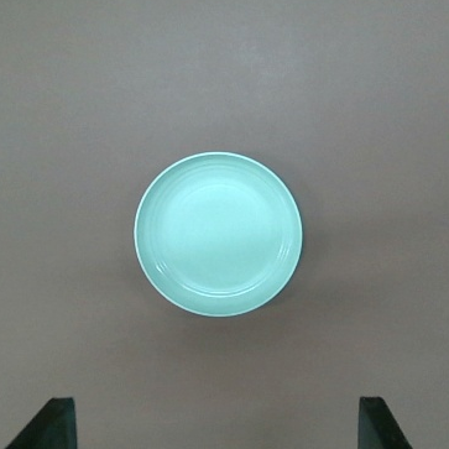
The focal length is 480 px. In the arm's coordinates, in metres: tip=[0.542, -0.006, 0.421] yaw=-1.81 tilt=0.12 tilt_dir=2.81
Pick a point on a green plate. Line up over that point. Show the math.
Green plate: pixel (218, 226)
Spot straight below the gripper: (243, 207)
Gap right in the image ≈ -0.030 m
Gap up in the image ≈ -0.023 m
Image right, in the arm's axes = (cos(yaw), sin(yaw)) = (cos(-1.81), sin(-1.81)) = (-0.237, -0.972)
Image up, in the arm's axes = (-sin(yaw), cos(yaw)) = (0.972, -0.237)
Move = gap right · image right + gap up · image up = -0.030 · (-0.237, -0.972) + (-0.023) · (0.972, -0.237) = (-0.015, 0.035) m
Target = tip + move = (0.542, -0.006) + (-0.015, 0.035) = (0.527, 0.029) m
Length of the move = √((-0.015)² + 0.035²) = 0.038 m
Lined up to begin with (within 0.02 m)? 0.038 ≥ 0.02, so no
